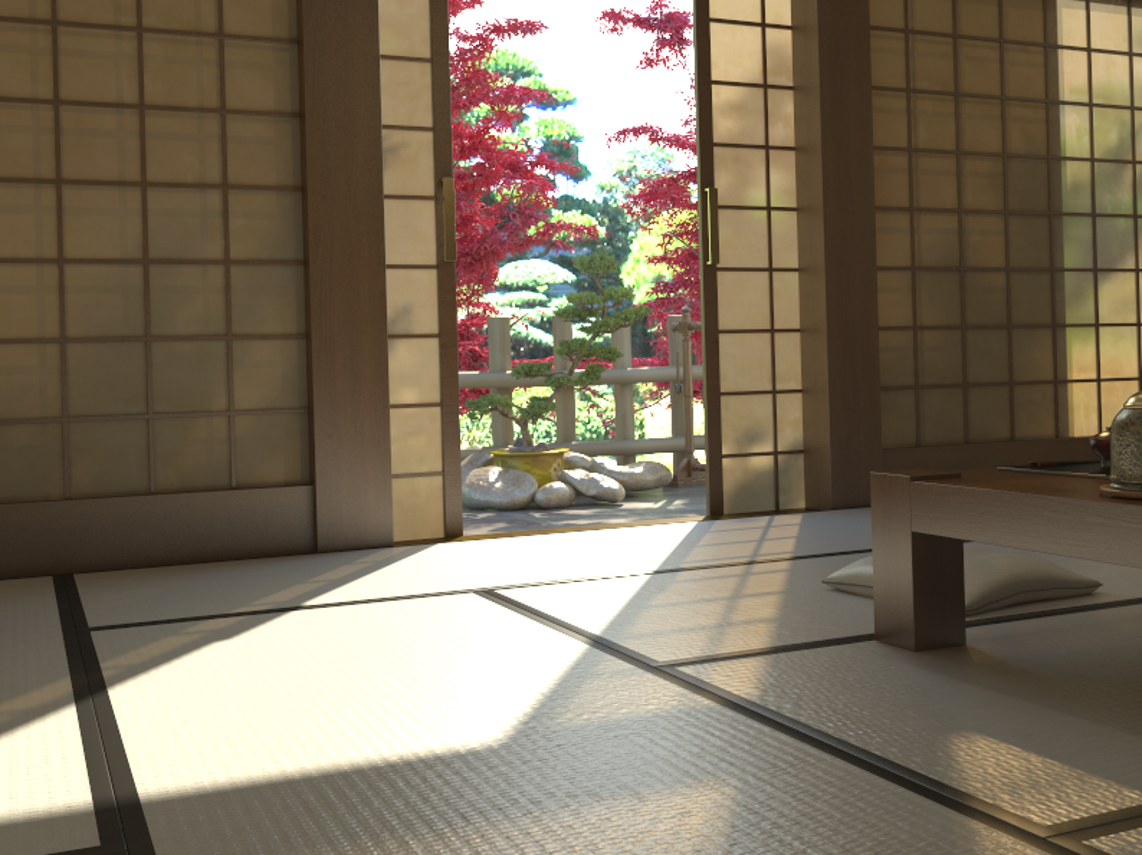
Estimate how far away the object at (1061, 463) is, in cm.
275.9
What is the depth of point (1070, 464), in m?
2.738
